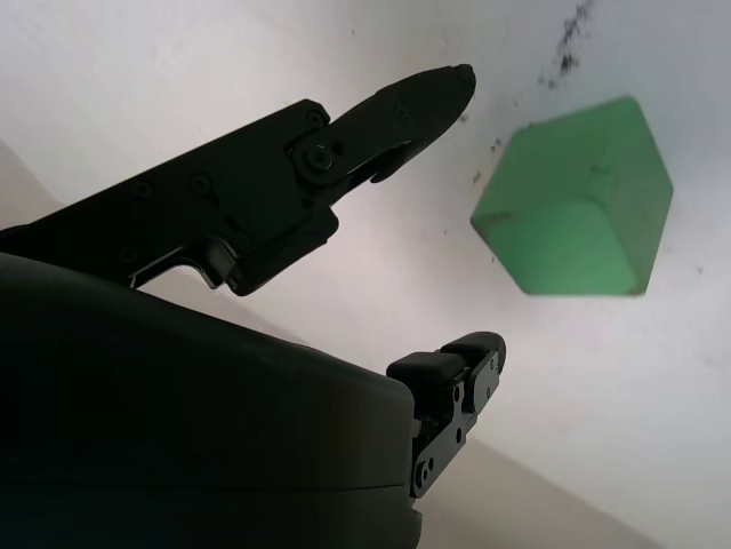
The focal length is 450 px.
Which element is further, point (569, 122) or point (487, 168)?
point (487, 168)

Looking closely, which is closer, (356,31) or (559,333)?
(356,31)

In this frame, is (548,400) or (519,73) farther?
(548,400)

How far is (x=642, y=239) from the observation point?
145 mm

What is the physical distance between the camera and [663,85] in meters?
0.141

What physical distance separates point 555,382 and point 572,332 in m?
0.092

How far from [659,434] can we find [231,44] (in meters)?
0.396

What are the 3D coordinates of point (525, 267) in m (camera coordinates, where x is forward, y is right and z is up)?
(0.166, 0.056, 0.003)

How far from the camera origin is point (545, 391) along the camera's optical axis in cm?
38.9

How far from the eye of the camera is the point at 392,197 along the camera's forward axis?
10.41 inches

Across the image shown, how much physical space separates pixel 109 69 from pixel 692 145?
350mm

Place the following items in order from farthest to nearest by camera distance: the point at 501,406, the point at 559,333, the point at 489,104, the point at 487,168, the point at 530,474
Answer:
the point at 530,474 > the point at 501,406 > the point at 559,333 > the point at 487,168 > the point at 489,104

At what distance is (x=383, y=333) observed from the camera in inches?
18.61

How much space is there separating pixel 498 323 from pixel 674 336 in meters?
0.112

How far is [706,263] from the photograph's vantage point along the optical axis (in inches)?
7.44

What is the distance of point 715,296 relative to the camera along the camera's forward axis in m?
0.201

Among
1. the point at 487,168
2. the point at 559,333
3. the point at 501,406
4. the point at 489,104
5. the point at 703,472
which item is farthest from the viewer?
the point at 501,406

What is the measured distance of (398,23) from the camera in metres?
0.170

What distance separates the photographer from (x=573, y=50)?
0.478 feet

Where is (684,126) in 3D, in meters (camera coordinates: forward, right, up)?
(0.147, 0.103, 0.049)

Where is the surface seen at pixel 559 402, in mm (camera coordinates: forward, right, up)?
(391, 161, -111)

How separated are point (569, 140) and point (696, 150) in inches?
1.71

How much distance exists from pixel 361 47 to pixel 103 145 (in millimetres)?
365
